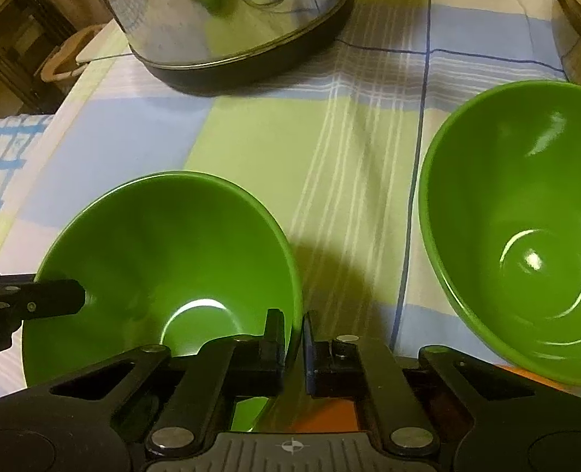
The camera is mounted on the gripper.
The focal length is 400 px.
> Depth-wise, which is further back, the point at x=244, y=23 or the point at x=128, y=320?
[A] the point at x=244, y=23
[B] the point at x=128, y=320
[A]
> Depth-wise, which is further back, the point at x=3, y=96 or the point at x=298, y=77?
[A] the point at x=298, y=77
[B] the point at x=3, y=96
[B]
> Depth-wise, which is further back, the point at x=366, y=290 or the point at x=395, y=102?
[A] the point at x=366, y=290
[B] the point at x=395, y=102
[B]
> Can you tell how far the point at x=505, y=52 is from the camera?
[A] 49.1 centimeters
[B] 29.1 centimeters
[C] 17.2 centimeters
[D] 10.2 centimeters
[B]
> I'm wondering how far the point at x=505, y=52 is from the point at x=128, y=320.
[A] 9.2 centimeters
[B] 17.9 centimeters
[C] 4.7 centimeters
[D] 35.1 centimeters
[D]
